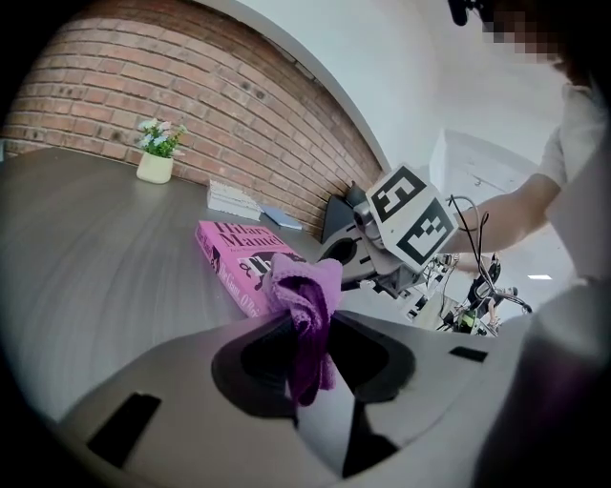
Check if point column 263, row 188 is closer to camera than point column 242, row 159. Yes or no? -> no
what depth is point column 344, row 135 at
Reply in plain English. -> The distance from the camera to point column 344, row 135 comes out to 74.1 centimeters.
is point column 205, row 252 nearer to camera compared to point column 314, row 255
Yes or no? -> yes
Ranking point column 380, row 124 and point column 216, row 322 by distance from the camera, which comes out farther? Reply in plain English. -> Comparing point column 216, row 322 and point column 380, row 124, the more distant object is point column 380, row 124.
How far from point column 205, row 252 is point column 344, row 135? Reply in plain English. -> distance from point column 344, row 135 to point column 205, row 252 is roughly 93.1 centimeters
What is the direct line distance between point column 216, row 322 and point column 314, row 255? Reply in plain English. -> The vector from point column 216, row 322 to point column 314, row 255 has a length of 34.1 centimeters.
Please estimate how far point column 242, row 159 lies from point column 263, row 188. Reply in plain English. -> From point column 242, row 159 to point column 263, row 188 it is 16.5 centimeters.
